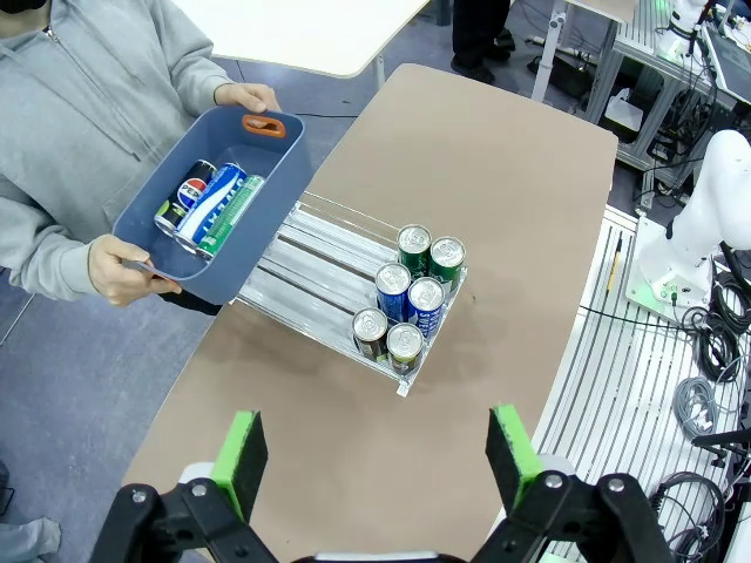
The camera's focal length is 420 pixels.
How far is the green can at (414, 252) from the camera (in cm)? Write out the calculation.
Actual span ≈ 4.4 cm
Endpoints: (399, 252), (428, 252)
Apparent span = 428 − 399 = 29 px
Depth = focal length × actual span / apparent span = 420 × 4.4 / 29 = 63.7 cm
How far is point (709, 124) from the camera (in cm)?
155.6
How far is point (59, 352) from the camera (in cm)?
168.6
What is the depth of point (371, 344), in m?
0.60
